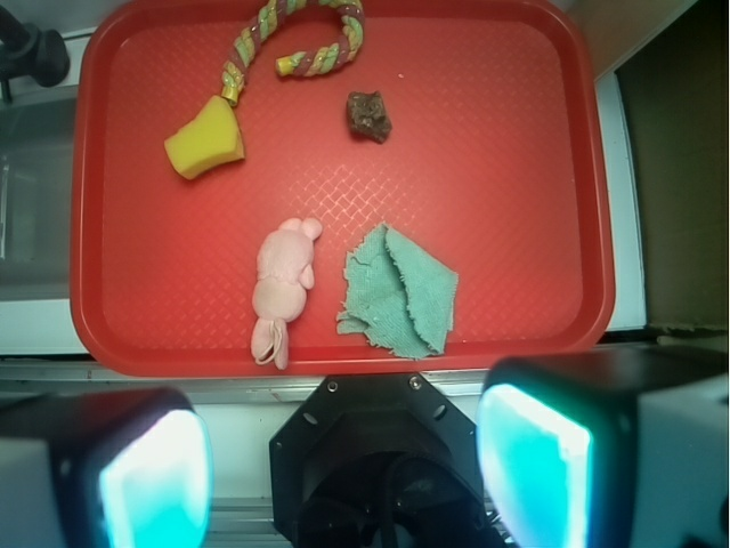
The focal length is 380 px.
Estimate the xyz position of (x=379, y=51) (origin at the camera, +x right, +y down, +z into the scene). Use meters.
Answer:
(0.027, -0.185, 0.299)

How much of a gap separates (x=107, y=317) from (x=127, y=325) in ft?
0.054

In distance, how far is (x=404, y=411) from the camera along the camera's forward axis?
0.260 metres

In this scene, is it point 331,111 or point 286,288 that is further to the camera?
point 331,111

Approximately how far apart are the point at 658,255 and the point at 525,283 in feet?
0.412

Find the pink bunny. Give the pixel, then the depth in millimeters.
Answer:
(280, 292), 247 millimeters

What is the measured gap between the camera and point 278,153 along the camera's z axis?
29.0cm

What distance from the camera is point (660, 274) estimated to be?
296mm

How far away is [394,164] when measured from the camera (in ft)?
0.963

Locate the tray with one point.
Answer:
(127, 285)

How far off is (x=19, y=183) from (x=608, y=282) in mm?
480

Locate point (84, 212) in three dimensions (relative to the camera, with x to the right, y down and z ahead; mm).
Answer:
(-196, -50, 271)

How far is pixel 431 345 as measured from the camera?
0.267 m

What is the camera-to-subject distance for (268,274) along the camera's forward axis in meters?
0.250

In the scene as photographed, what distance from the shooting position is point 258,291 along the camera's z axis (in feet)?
0.822

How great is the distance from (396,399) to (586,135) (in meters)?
0.258

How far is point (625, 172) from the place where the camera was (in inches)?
12.44

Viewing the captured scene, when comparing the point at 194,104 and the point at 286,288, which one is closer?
the point at 286,288
